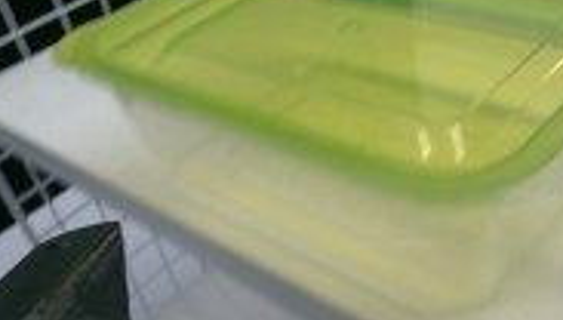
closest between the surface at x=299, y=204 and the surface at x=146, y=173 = surface at x=299, y=204
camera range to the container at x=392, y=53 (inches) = 7.7
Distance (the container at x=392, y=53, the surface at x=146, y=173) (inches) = 3.7
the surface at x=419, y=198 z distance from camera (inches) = 4.8
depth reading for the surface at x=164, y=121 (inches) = 8.0
